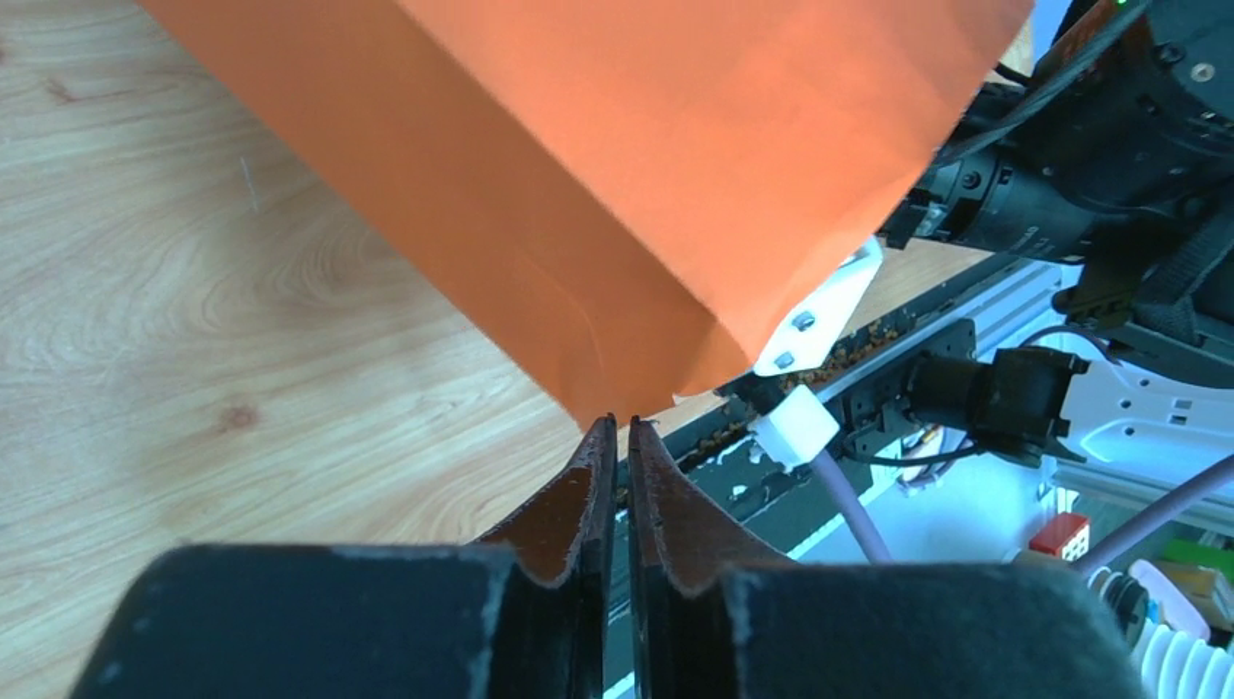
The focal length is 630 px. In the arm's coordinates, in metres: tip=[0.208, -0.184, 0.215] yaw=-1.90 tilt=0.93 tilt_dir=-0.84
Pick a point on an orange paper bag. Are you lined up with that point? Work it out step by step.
Orange paper bag: at (627, 163)
Where the gripper would land if lowered straight down: (400, 346)
Gap right in the picture ≈ -0.014 m, after correcting for the viewing angle (in raw pixels, the point is right of the landing spot)
Gap up in the picture ≈ 0.057 m
Picture right, in the arm's axes = (cos(yaw), sin(yaw)) = (cos(-1.90), sin(-1.90)) = (-0.323, -0.946)
Picture up, in the arm's axes = (-sin(yaw), cos(yaw)) = (0.946, -0.323)
Move = gap right × picture right + gap up × picture up = -0.014 × (-0.323, -0.946) + 0.057 × (0.946, -0.323) = (0.058, -0.005) m
Target = tip + move = (0.208, -0.184) + (0.058, -0.005) = (0.266, -0.189) m
Distance to move = √(0.058² + (-0.005)²) = 0.058 m
Lined up (within 0.02 m)? 0.058 ≥ 0.02, so no
